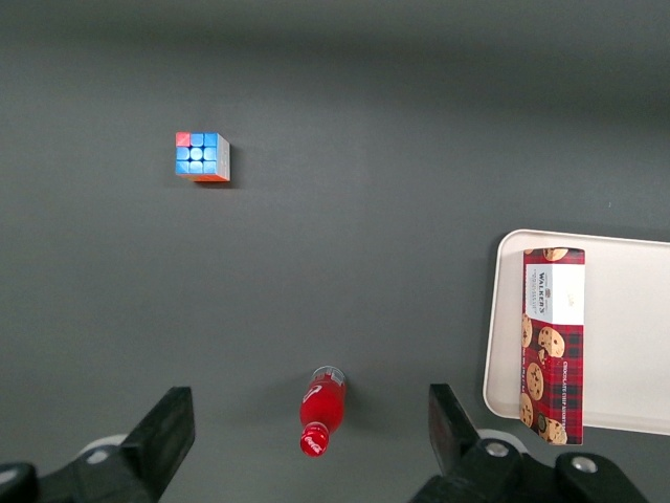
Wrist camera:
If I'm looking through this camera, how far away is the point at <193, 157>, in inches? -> 21.0 inches or so.
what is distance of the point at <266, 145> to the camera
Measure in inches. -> Looks like 23.0 inches.
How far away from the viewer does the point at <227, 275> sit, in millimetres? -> About 590 millimetres.
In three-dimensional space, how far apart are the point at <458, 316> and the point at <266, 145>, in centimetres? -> It's about 36.9 centimetres.
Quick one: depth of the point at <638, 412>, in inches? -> It's roughly 22.5 inches from the lens.
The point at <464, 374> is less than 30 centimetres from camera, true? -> No.
